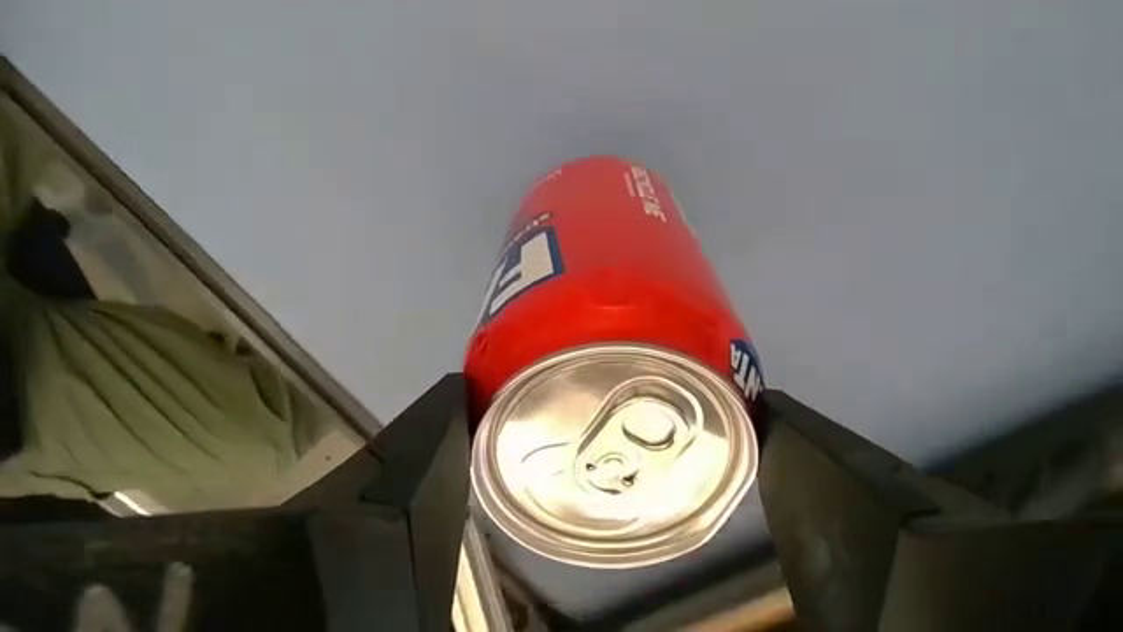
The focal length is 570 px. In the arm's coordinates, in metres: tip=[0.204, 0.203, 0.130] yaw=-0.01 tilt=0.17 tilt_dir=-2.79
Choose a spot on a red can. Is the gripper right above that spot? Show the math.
Red can: at (604, 351)
Spot straight below the gripper: (620, 414)
Error right in the picture ≈ -0.002 m
Error up in the picture ≈ 0.022 m
Picture right, in the arm's axes = (cos(yaw), sin(yaw)) = (cos(-0.01), sin(-0.01)) = (1.000, -0.010)
Picture up, in the arm's axes = (-sin(yaw), cos(yaw)) = (0.010, 1.000)
Move = error right * picture right + error up * picture up = -0.002 * (1.000, -0.010) + 0.022 * (0.010, 1.000) = (-0.002, 0.022) m
Target = tip + move = (0.204, 0.203) + (-0.002, 0.022) = (0.202, 0.225) m
Distance to move = sqrt((-0.002)^2 + 0.022^2) = 0.022 m
Lined up (within 0.02 m)? 0.022 >= 0.02, so no
